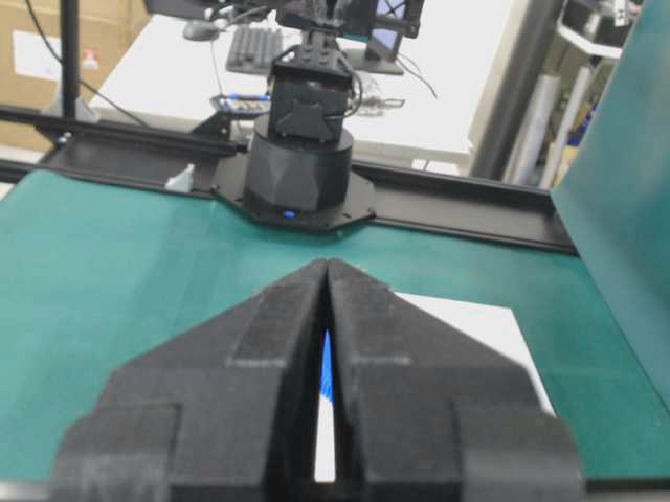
(1) Tell me how much more distant the point at 387,107 is than the point at 116,335.
Solution: 0.615 m.
(2) Which one is closer to the lens, the point at 455,153 or the point at 47,77, in this image?
Solution: The point at 455,153.
(3) Could you check which is nearer to the camera, the point at 405,117 or the point at 48,421?
Solution: The point at 48,421.
(4) From the camera, how far is the point at 18,414?
Solution: 0.453 m.
(5) What is the Euclidean distance between the point at 116,335 and the point at 455,153?
Solution: 0.634 m.
